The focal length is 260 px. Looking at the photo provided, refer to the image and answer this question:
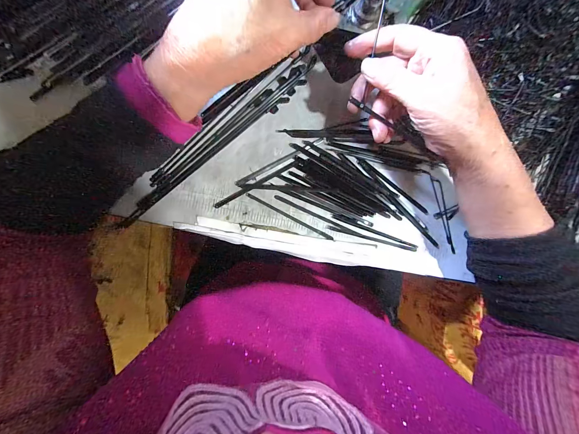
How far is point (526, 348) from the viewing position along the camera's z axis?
9.13 inches

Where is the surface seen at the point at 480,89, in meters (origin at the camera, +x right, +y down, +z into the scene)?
(0.132, -0.088, 0.181)

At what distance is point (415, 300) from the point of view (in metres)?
0.673

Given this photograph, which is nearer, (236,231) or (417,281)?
(236,231)

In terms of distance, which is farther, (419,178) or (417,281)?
(417,281)

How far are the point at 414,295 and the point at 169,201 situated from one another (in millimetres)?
644

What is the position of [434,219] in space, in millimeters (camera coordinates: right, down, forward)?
(158, 2, 284)

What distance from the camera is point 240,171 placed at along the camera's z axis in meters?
0.265

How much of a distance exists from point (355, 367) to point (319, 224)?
13.5 centimetres

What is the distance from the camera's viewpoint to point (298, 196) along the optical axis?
271 millimetres

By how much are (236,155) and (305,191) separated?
0.261 feet

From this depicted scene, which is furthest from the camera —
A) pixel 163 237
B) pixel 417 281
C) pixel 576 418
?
pixel 417 281

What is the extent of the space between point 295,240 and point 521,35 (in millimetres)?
302

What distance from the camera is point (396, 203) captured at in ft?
0.907

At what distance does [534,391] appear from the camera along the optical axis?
0.201 metres

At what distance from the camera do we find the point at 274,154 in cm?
26.7

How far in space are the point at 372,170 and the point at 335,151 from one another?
0.148ft

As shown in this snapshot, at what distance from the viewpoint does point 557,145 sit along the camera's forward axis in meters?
0.278

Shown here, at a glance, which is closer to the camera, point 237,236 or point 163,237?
point 237,236

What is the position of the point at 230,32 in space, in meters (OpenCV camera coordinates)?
(-0.034, -0.108, 0.152)

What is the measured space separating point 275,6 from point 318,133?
0.408 ft

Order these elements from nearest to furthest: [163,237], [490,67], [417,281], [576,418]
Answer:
[576,418] → [490,67] → [163,237] → [417,281]

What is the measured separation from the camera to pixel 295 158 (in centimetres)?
26.8
